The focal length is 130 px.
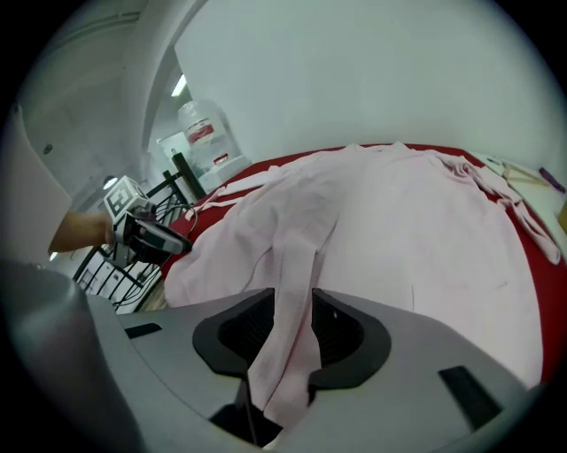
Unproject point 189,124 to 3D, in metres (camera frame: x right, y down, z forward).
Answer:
(-0.596, -0.601, 0.572)

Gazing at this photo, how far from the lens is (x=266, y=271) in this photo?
0.532 feet

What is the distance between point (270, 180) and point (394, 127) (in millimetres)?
571

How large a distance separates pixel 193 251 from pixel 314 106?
0.74 meters

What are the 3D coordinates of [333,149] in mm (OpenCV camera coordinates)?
(207, -353, 565)

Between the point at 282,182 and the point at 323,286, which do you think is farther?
the point at 282,182

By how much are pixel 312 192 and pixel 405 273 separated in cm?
21.6

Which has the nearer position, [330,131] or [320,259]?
[320,259]

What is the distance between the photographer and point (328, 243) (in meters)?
0.17

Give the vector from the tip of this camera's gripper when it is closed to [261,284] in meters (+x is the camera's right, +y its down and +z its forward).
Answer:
(-0.026, 0.018, 0.044)

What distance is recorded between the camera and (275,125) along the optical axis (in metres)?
0.65

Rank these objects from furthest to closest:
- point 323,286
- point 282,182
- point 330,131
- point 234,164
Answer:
1. point 234,164
2. point 330,131
3. point 282,182
4. point 323,286

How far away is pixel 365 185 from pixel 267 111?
718mm

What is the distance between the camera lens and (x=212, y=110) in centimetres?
61.3

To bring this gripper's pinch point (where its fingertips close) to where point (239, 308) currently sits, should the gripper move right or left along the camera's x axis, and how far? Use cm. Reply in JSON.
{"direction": "left", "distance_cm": 2.4}

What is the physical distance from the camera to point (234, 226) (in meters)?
0.25

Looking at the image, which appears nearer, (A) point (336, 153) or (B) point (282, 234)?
(B) point (282, 234)

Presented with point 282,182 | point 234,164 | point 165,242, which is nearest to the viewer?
point 165,242

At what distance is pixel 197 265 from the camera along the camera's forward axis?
7.90 inches

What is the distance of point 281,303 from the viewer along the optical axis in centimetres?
12.7

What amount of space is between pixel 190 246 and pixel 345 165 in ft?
1.42

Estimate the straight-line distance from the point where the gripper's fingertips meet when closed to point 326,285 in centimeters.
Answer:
5.1

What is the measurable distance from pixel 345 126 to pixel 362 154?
0.23 meters

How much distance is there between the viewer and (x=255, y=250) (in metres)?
0.19

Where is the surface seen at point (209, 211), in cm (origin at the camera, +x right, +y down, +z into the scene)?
(-27.9, -4.9, 42.7)

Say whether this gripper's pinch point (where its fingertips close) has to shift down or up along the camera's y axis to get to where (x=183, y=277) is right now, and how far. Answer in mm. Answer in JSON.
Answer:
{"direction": "down", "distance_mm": 37}

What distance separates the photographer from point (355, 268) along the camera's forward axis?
0.428 ft
